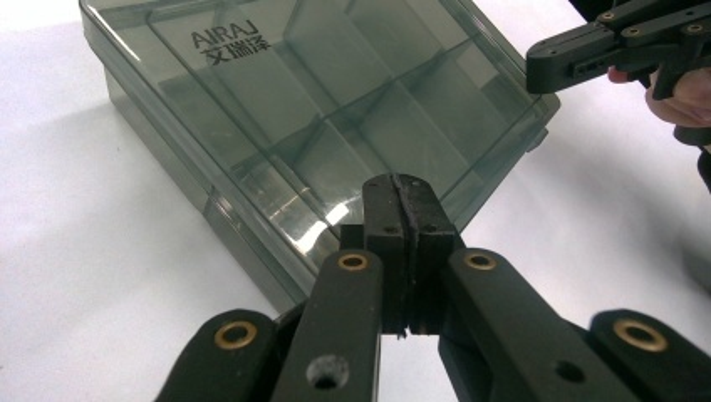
Between the surface at (x=621, y=139) and the surface at (x=0, y=198), the object deeper in the scene is the surface at (x=621, y=139).
In camera coordinates, the surface at (x=329, y=307) has a depth of 6 centimetres.
Relative to the camera, the surface at (x=574, y=340) sits at a depth of 5 centimetres.
